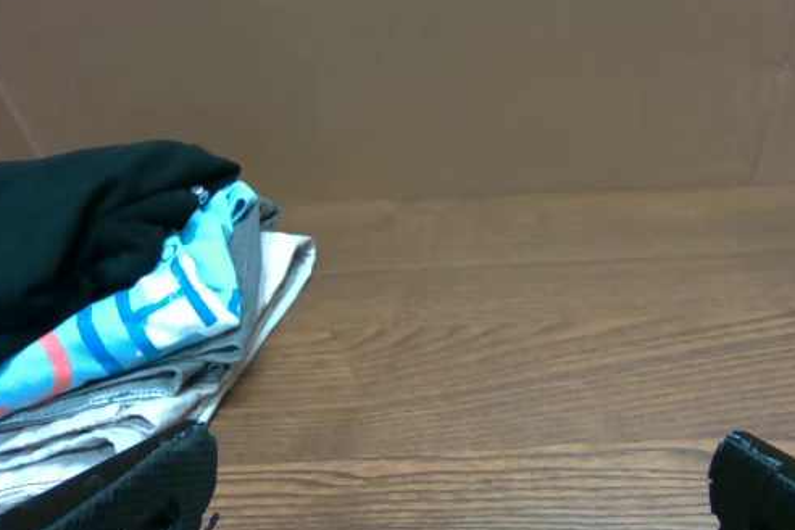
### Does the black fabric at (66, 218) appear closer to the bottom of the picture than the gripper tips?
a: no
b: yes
a

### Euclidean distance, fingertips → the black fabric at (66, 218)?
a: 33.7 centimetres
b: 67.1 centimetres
a

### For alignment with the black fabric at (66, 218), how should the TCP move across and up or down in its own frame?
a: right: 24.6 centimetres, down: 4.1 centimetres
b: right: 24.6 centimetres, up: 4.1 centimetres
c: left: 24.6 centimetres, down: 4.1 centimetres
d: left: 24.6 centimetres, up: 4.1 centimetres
c

